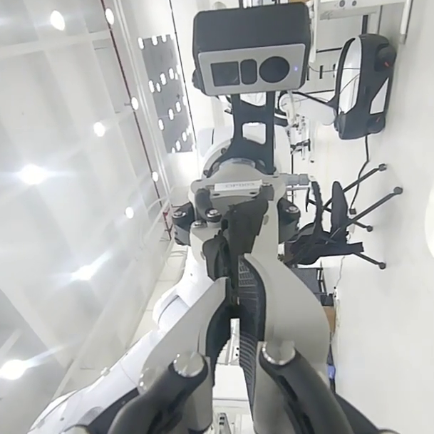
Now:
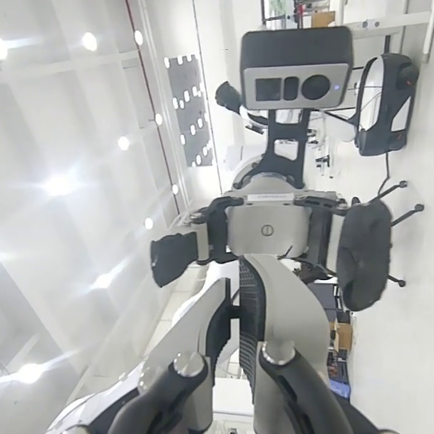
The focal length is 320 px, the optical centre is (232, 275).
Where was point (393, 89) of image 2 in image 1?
[371, 71]
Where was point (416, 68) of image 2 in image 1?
[394, 48]
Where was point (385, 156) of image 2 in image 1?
[364, 139]
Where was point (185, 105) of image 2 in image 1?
[162, 88]
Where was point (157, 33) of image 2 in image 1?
[130, 11]
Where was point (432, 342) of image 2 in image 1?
[411, 322]
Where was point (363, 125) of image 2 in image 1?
[343, 107]
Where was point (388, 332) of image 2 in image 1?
[370, 313]
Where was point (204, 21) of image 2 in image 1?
out of view
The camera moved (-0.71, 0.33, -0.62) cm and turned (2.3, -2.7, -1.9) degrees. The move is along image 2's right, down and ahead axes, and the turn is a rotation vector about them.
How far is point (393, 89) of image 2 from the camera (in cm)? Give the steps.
In image 1: (371, 71)
Lens distortion: small
Corrected for the turn = (371, 71) rotated by (-2.3, 2.7, 1.9) degrees = (392, 89)
Shift in x = 392 − 393 = -1 px, too small to triangulate
Depth ≈ 232.9 cm
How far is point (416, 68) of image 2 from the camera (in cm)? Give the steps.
In image 1: (394, 48)
Lens distortion: small
Corrected for the turn = (394, 48) rotated by (-2.3, 2.7, 1.9) degrees = (416, 67)
Shift in y = 67 − 68 = -1 px, too small to triangulate
Depth ≈ 226.1 cm
